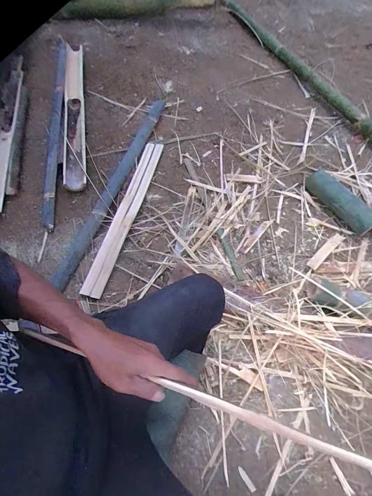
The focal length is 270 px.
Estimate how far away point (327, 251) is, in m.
0.859
